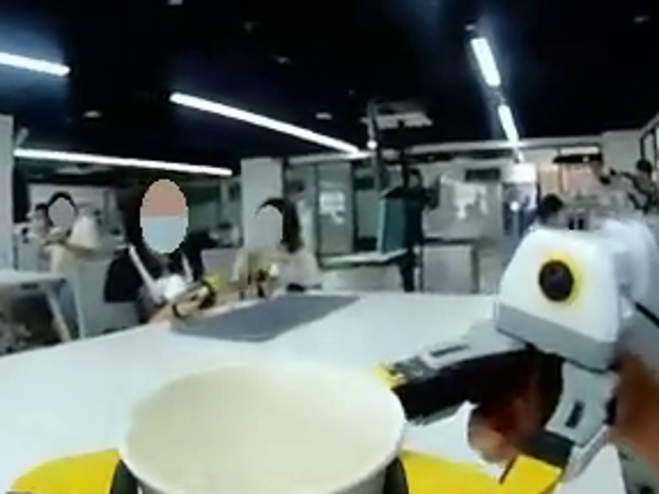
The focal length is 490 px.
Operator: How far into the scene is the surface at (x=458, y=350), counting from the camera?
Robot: It's about 270 millimetres away.
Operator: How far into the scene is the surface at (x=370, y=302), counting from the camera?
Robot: It's about 1684 millimetres away.
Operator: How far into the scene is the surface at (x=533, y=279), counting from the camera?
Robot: It's about 251 millimetres away.
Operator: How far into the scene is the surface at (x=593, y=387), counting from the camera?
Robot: It's about 217 millimetres away.
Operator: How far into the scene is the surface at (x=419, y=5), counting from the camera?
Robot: It's about 3325 millimetres away.
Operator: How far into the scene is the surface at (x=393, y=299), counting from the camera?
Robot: It's about 1717 millimetres away.
